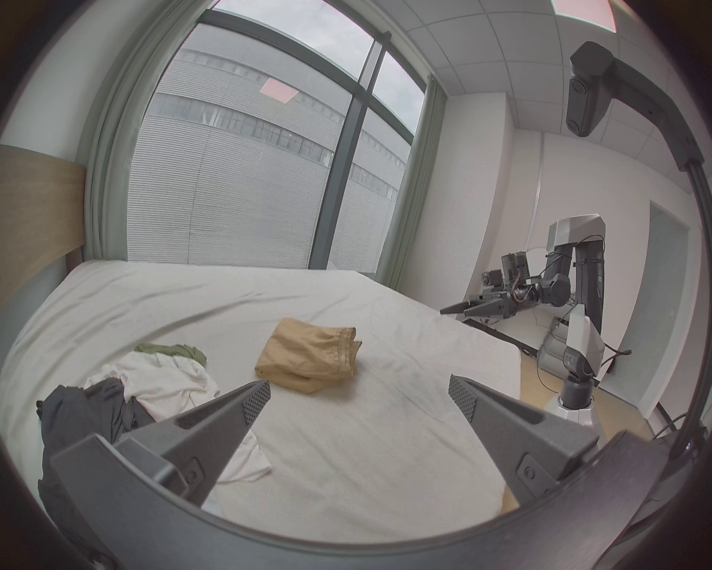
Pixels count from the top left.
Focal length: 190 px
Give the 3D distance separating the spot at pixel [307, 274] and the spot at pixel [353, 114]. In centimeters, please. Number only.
139.1
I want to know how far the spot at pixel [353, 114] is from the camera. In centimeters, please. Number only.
128.1
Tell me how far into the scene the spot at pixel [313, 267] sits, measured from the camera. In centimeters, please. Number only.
157.7
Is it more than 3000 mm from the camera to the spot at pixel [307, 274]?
No
